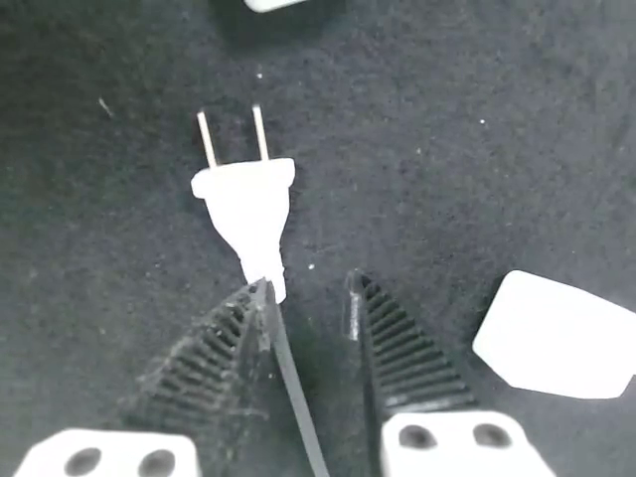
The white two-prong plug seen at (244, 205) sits 11.4 cm from the camera.
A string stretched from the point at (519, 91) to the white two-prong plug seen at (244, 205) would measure 8.1 cm.
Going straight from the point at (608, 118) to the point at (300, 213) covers 9.3 cm.
